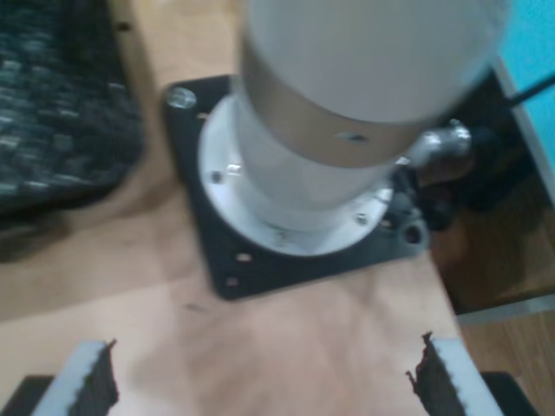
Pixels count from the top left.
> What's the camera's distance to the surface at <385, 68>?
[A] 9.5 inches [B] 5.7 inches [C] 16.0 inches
B
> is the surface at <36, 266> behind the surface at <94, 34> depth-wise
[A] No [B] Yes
B
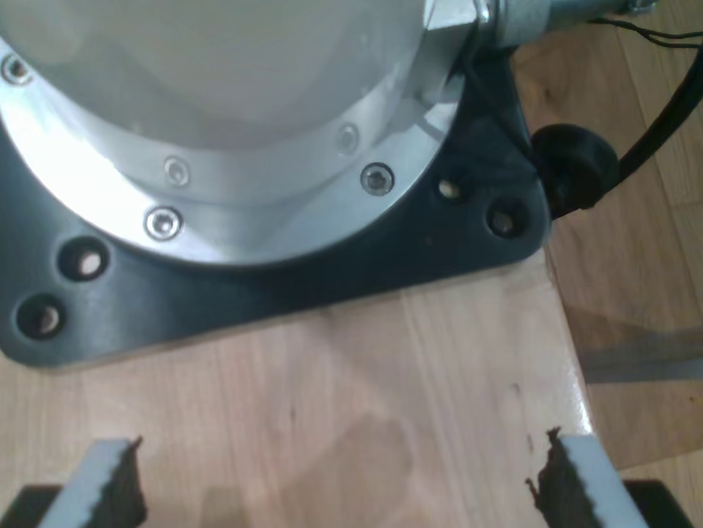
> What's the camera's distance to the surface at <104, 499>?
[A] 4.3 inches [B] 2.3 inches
A
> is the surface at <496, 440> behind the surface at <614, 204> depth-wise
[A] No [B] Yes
A
